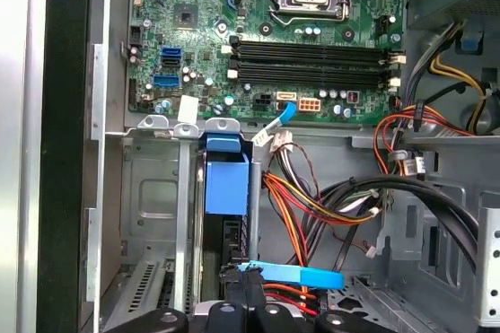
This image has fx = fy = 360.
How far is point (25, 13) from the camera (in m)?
0.323
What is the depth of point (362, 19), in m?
0.317
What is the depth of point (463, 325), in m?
0.234
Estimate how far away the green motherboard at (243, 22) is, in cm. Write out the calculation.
True size ≈ 24.4 cm
Edges: (131, 18), (402, 28)
Size in the image = √((402 − 131)² + (28 − 18)²) = 271 px
Depth = focal length × true size ÷ size in the image = 360 × 24.4 ÷ 271 = 32.4 cm
